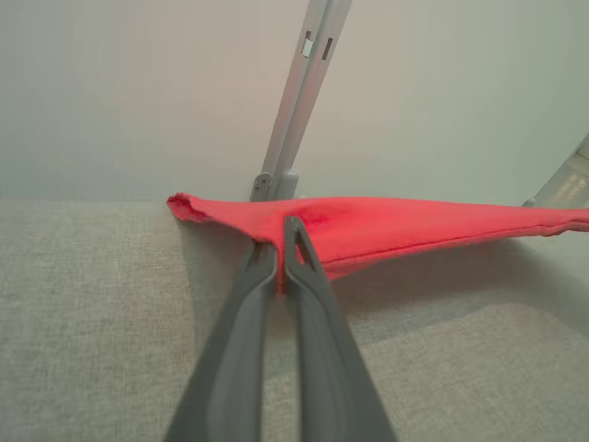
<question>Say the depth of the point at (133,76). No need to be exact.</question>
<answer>40 centimeters</answer>
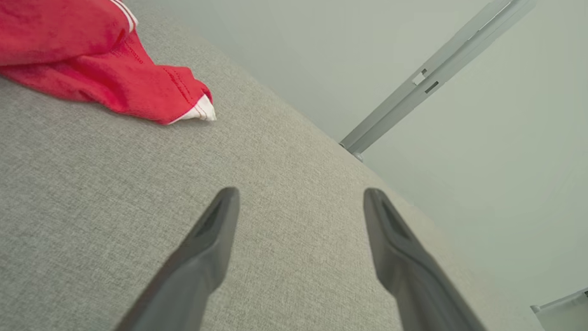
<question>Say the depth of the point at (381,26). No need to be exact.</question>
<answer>66 centimeters</answer>
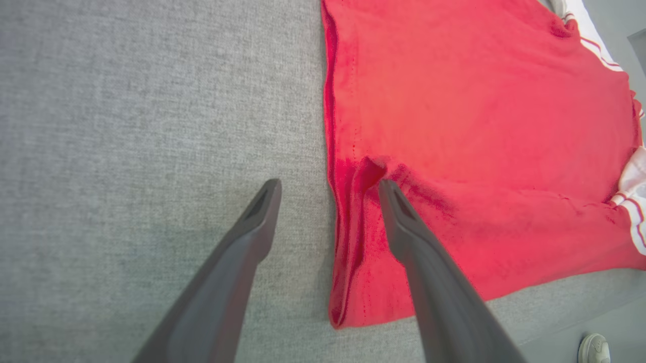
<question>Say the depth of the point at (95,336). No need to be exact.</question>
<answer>9 centimeters</answer>
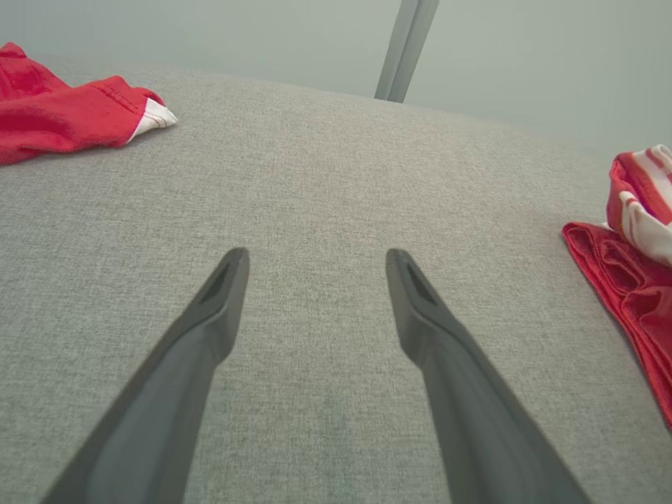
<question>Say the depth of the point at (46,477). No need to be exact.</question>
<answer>11 centimeters</answer>
